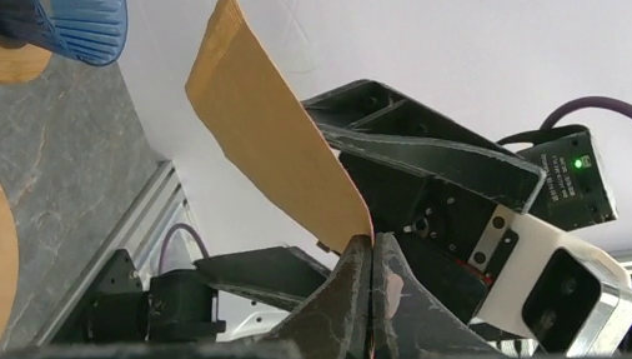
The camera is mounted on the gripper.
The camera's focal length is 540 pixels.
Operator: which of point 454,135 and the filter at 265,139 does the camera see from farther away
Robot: Farther: point 454,135
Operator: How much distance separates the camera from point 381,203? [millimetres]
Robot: Roughly 276 mm.
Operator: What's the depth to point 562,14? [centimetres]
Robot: Estimated at 70.0 cm.
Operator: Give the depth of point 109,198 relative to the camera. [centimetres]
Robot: Its depth is about 69.4 cm.
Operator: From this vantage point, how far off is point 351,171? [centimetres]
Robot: It's roughly 28.6 cm from the lens.
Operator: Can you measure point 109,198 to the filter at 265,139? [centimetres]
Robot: It's about 58.4 cm.
